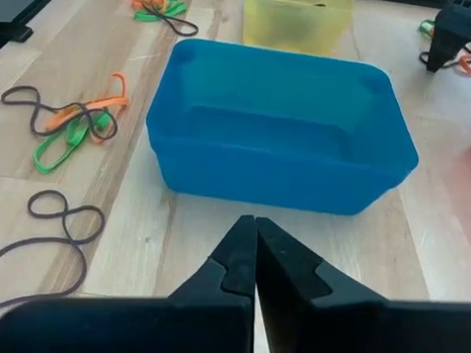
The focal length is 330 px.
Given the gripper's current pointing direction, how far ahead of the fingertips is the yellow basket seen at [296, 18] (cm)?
Roughly 31cm.
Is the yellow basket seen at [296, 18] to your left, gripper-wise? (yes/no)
no
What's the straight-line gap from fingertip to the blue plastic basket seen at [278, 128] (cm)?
Estimated at 23cm.
